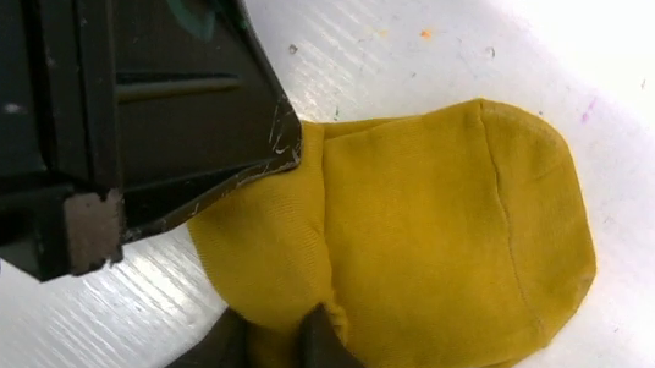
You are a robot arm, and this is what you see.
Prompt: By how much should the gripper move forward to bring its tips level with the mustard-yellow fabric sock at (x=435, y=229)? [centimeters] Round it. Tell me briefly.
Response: 2 centimeters more.

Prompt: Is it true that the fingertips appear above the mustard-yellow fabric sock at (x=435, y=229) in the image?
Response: No.

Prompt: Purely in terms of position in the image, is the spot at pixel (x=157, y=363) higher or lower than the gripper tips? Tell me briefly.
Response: In the image, the spot at pixel (x=157, y=363) appears lower than the gripper tips.

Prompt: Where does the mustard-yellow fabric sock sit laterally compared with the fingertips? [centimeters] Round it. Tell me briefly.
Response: 5 centimeters to the right.

